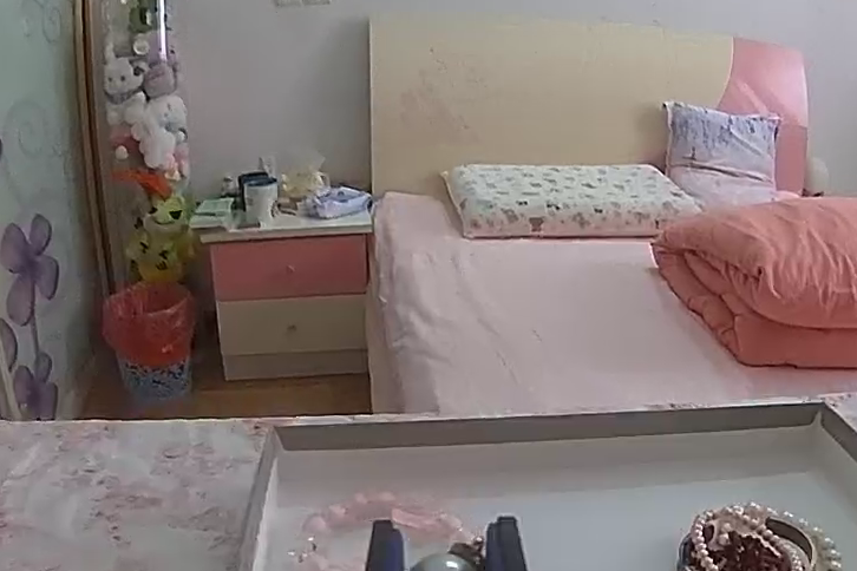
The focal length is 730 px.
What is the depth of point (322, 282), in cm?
193.9
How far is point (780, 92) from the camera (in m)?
2.136
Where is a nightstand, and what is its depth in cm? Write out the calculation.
Position in the image: (293, 281)
Opposite edges: (283, 215), (292, 376)
Span in pixels = √((292 - 283)² + (376 - 215)²) = 161 px
Actual span ≈ 45.7 cm
Distance = focal length · actual span / span in pixels = 730 · 45.7 / 161 = 207.2 cm
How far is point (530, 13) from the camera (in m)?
2.029
